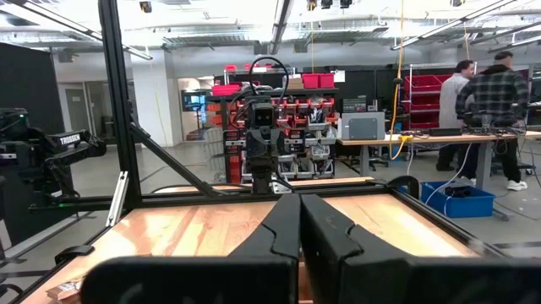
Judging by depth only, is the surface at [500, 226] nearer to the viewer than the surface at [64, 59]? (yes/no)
yes
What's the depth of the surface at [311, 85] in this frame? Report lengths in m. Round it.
around 2.2 m
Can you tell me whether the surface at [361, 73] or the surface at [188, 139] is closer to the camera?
the surface at [361, 73]
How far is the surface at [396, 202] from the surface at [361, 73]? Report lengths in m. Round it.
around 3.6 m
